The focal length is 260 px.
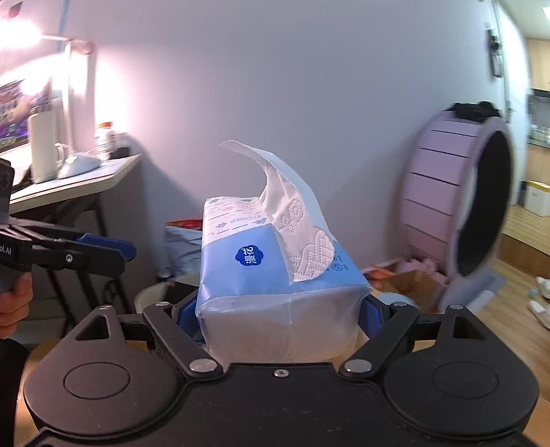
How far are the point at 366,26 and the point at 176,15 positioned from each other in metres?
0.64

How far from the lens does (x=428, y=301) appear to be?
0.77 m

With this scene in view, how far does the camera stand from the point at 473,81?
1.01 metres

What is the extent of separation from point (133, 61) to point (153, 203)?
16.28 inches

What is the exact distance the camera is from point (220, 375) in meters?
0.06

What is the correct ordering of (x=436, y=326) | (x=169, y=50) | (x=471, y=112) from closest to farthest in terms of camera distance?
1. (x=436, y=326)
2. (x=169, y=50)
3. (x=471, y=112)

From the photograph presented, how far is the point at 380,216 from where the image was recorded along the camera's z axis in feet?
3.35

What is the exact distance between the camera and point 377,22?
0.72m

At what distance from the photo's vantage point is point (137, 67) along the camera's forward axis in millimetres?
554

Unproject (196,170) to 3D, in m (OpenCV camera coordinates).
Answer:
(-0.221, -0.150, 0.719)

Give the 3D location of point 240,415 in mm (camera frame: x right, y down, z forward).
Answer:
(-7, 38, 43)

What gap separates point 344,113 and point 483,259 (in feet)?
3.18

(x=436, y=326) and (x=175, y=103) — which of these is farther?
(x=175, y=103)

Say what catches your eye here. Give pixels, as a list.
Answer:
- desk (73,183)
- blue-and-white tissue pack (274,271)

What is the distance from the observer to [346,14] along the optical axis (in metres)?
0.68

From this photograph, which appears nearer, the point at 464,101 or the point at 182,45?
the point at 182,45

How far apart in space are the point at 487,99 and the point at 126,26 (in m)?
1.83

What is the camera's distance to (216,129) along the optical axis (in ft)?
2.30
